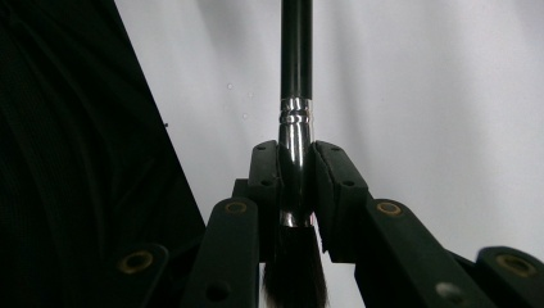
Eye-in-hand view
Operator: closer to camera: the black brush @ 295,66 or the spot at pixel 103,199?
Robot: the black brush @ 295,66
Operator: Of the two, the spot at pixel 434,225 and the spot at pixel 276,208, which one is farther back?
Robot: the spot at pixel 434,225
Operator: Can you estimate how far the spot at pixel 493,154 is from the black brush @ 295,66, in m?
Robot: ~0.165 metres
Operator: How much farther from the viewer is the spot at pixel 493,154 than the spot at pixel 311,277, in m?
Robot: ~0.098 metres
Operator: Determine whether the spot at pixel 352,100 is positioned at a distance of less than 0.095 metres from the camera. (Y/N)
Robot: N
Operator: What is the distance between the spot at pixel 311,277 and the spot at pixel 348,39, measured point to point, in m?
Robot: ~0.153 metres
